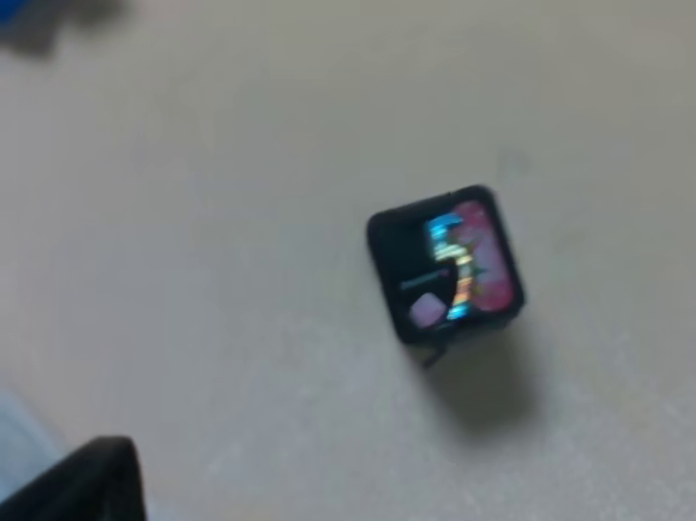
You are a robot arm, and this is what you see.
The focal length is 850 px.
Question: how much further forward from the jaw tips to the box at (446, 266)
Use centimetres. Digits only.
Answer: 14

